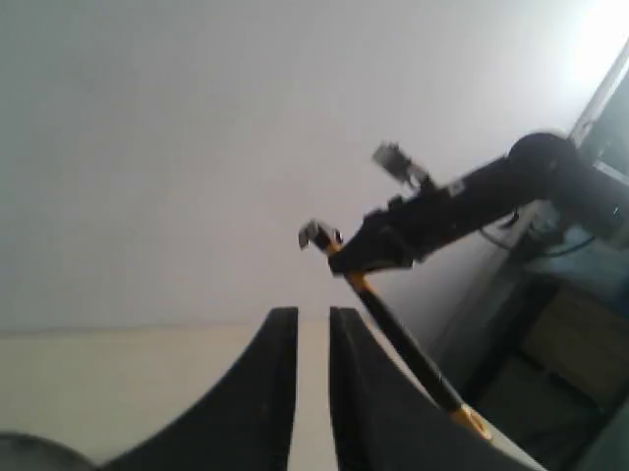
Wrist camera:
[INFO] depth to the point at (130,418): 52.1 centimeters.
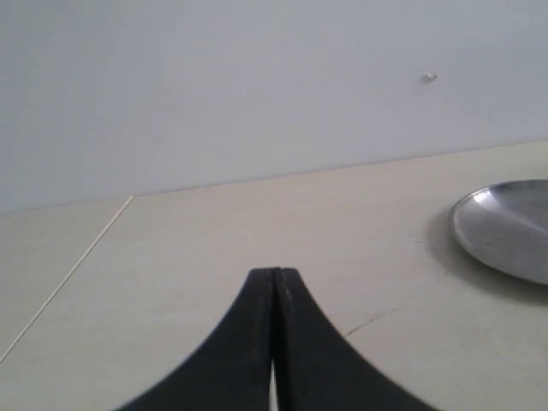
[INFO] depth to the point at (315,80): 63.5 centimeters.
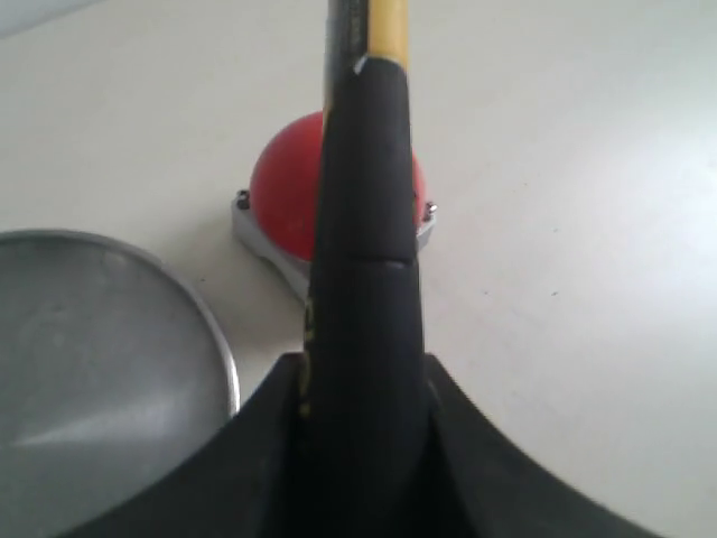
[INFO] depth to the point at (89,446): 24.8 centimeters.
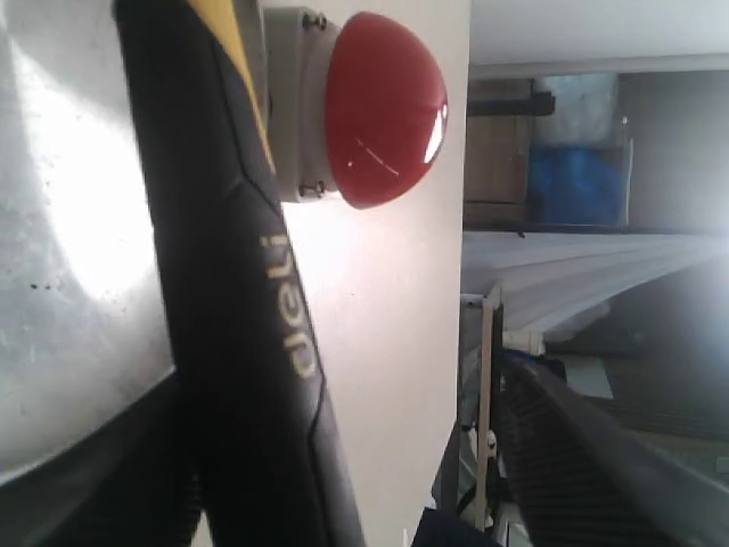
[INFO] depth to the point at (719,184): 340.3 centimeters.
